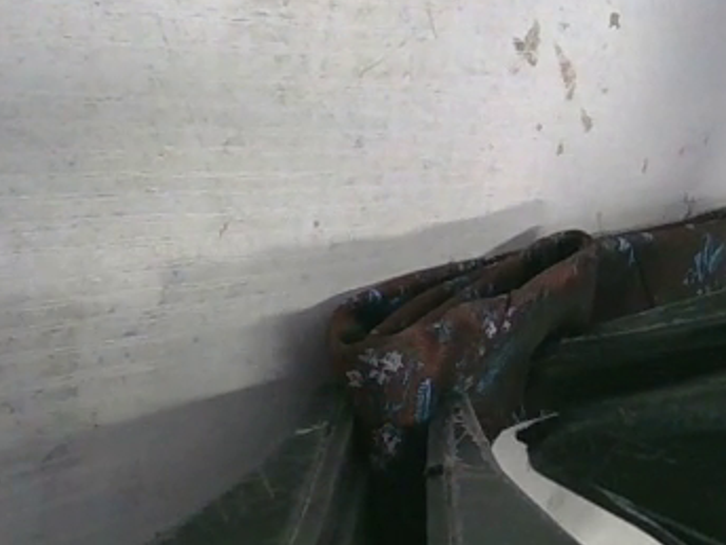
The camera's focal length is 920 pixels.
greater camera distance (the point at <714, 277>, the point at <258, 408>) ... The point at <714, 277>.
depth at the point at <708, 159> ... 24.8 cm.
depth order the point at <638, 176> vs the point at <695, 543> - farther ... The point at <638, 176>.
the point at <714, 277> distance from the point at <699, 347> ... 7.1 cm.
range the point at <708, 159> to the point at <342, 290> ... 14.2 cm.
estimated depth of the point at <699, 347> ... 17.1 cm.
depth reading for the point at <342, 290> ... 15.3 cm.
